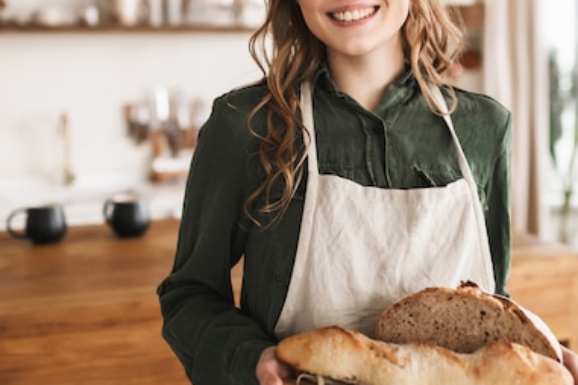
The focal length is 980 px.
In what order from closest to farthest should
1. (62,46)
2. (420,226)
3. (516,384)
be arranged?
(516,384) → (420,226) → (62,46)

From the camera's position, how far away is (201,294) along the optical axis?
4.73ft

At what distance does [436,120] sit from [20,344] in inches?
49.4

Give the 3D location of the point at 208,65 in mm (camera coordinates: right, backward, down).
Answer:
(-419, -5122, -662)

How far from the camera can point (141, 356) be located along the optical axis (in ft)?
7.85

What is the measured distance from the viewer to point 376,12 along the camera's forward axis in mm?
1344

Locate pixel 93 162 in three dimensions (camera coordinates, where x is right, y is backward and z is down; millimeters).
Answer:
(-994, -5047, -152)

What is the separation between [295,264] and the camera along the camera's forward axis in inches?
55.0

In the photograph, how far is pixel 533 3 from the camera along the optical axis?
16.1 ft

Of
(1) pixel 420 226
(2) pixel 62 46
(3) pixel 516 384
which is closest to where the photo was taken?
(3) pixel 516 384

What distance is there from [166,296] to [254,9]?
144 inches

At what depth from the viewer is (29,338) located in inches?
90.2

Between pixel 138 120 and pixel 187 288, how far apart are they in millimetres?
3641

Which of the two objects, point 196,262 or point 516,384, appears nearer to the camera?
point 516,384

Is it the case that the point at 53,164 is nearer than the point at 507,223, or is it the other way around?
the point at 507,223

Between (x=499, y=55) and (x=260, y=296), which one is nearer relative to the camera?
(x=260, y=296)

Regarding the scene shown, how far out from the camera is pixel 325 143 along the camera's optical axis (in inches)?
56.3

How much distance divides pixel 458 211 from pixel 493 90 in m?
3.72

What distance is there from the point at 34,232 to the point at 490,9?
9.69ft

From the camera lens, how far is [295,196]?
55.6 inches

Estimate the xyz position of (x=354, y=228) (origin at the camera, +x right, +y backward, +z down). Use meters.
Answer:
(0.09, -1.39, 0.05)

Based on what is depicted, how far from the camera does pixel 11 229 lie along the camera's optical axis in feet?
9.69

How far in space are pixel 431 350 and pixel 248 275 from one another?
343mm
